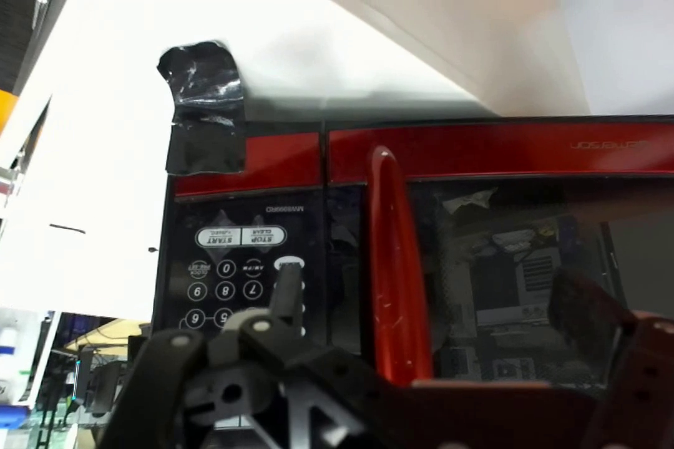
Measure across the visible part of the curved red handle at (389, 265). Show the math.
Actual span ≈ 2.6 cm
Endpoints: (370, 267), (420, 263)
Span in pixels = √((420 - 370)² + (267 - 263)²) = 50 px
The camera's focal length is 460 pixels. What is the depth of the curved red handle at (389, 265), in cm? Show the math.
Depth = focal length · actual span / span in pixels = 460 · 2.6 / 50 = 23.9 cm
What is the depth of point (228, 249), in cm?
27.3
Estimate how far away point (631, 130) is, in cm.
28.3
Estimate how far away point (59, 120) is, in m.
0.344
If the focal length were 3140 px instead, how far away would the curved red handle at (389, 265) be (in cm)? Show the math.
Depth = focal length · actual span / span in pixels = 3140 · 2.6 / 50 = 163.3 cm
